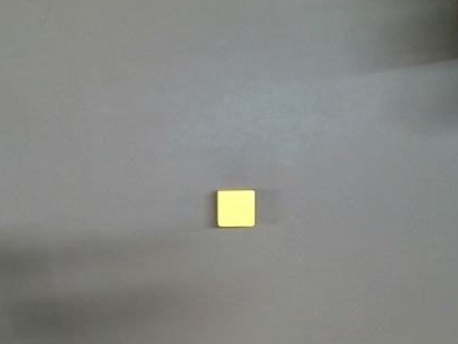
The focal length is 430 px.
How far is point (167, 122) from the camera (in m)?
0.624
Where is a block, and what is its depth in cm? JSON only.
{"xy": [237, 207], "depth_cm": 60.5}
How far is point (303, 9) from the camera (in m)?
0.603
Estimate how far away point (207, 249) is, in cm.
64.4
